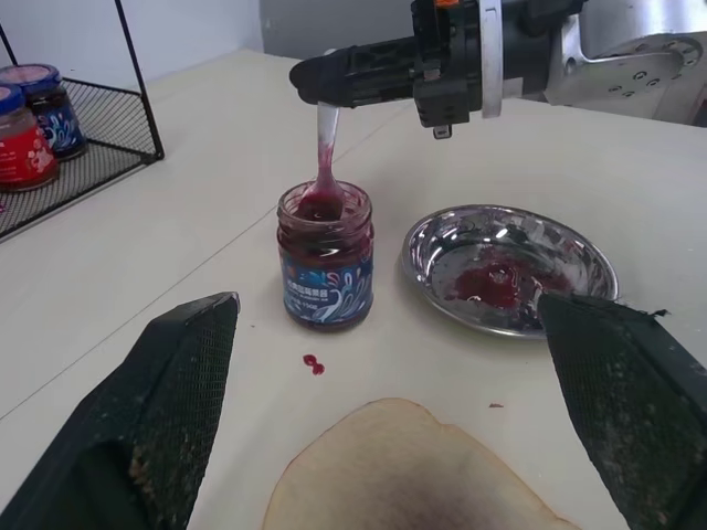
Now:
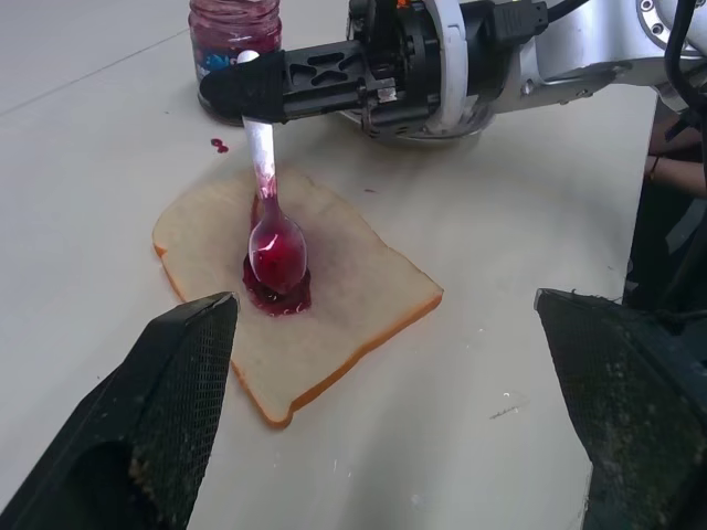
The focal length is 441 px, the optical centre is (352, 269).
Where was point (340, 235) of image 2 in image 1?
[490, 499]
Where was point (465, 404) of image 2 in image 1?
out of view
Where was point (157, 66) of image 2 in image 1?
[236, 267]
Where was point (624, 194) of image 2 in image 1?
out of view
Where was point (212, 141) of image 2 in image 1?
[305, 358]
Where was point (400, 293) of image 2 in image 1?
out of view
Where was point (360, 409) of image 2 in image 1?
out of view
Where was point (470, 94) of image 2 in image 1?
moved
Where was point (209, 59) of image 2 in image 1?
[301, 277]
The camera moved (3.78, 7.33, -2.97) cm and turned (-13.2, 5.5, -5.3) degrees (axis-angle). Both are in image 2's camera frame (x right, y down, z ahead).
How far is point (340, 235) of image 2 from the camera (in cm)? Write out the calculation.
In image 1: (490, 499)
Lens distortion: small
Corrected for the turn = (490, 499) rotated by (13.2, -5.5, 5.3) degrees = (420, 387)
Parallax in y = 387 - 235 = 152 px
Pixels from centre = 387 - 269 = 118 px
Depth = (focal length * move down - pixels from centre * move ahead) / parallax = (441 * 7.33 - 118 * (-2.97)) / 152 = (3232.53 - (-350.46)) / 152 = 3582.99 / 152 = 23.6 cm
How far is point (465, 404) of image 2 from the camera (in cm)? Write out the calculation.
In image 1: out of view, so can't triangulate
Depth ~ 20.1 cm
